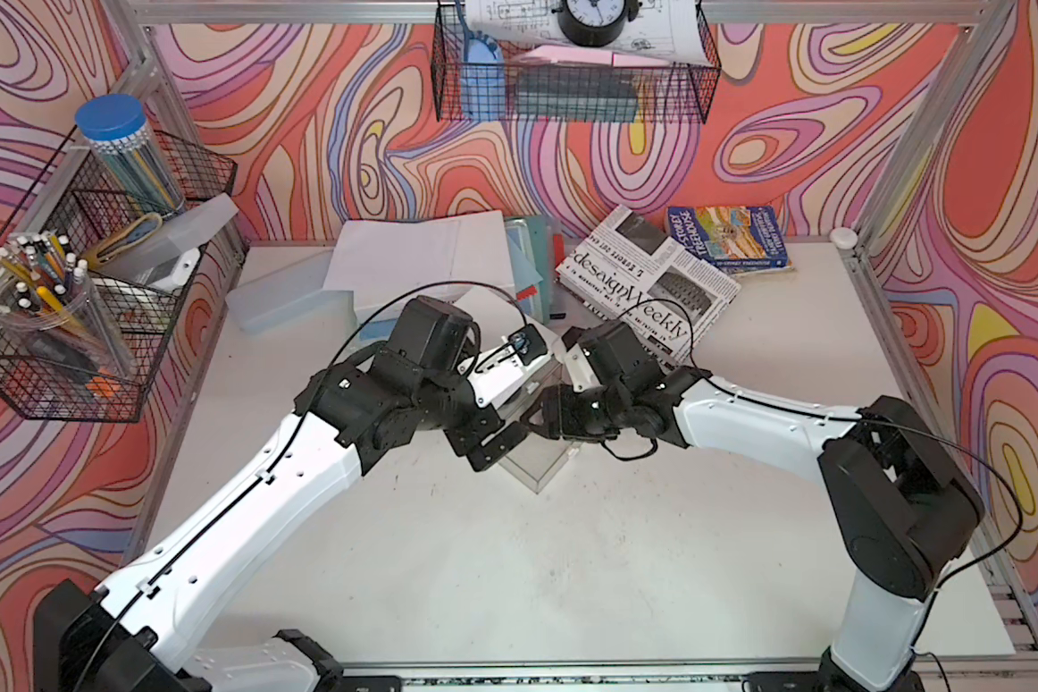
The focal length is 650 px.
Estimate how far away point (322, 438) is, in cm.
49.8
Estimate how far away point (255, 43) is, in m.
0.97
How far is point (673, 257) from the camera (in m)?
1.09
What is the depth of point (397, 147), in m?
1.11
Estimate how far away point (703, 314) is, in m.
1.05
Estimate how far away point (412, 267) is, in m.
1.11
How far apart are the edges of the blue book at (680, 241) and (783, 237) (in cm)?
18.2
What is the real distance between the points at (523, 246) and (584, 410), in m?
0.44
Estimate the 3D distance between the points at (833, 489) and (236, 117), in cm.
100.5
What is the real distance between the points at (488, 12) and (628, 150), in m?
0.38
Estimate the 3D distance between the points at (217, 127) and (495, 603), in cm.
84.7
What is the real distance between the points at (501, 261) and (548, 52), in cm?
39.5
